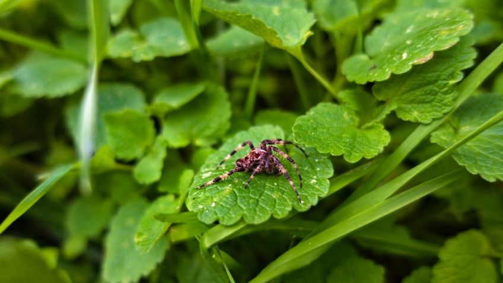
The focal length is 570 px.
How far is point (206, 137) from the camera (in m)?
0.157
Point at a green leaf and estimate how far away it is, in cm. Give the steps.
Location: (260, 188)
Endpoints: (188, 196), (331, 170)
Span in the image = √((331 - 188)² + (196 - 170)²) = 145 px
Physical span ≈ 3.2 cm
Depth = focal length · physical span / span in the image = 570 · 3.2 / 145 = 12.6 cm
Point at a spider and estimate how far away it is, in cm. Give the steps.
Location: (261, 162)
Endpoints: (196, 187), (306, 156)
Span in the image = √((306 - 196)² + (187 - 156)²) = 114 px
Physical span ≈ 2.6 cm
Depth = focal length · physical span / span in the image = 570 · 2.6 / 114 = 13.0 cm
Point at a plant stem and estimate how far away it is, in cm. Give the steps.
Location: (254, 87)
Endpoints: (247, 118), (264, 45)
Span in the image = √((264 - 247)² + (118 - 45)²) = 75 px
Physical span ≈ 2.1 cm
Depth = focal length · physical span / span in the image = 570 · 2.1 / 75 = 16.0 cm
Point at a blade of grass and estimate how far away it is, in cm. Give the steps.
Location: (244, 228)
Endpoints: (204, 244), (377, 164)
Span in the image = √((377 - 204)² + (244 - 164)²) = 191 px
Physical span ≈ 4.2 cm
Depth = focal length · physical span / span in the image = 570 · 4.2 / 191 = 12.5 cm
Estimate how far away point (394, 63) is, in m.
0.134
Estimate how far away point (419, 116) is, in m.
0.133
